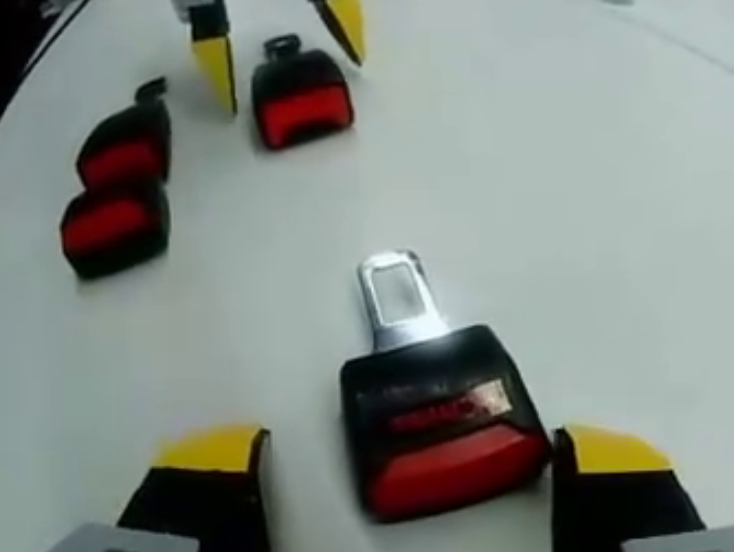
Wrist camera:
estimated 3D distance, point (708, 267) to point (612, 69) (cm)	16.5
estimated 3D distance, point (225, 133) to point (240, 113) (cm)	2.2
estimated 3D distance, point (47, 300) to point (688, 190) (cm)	32.3
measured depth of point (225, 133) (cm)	26.6
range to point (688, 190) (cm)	17.6
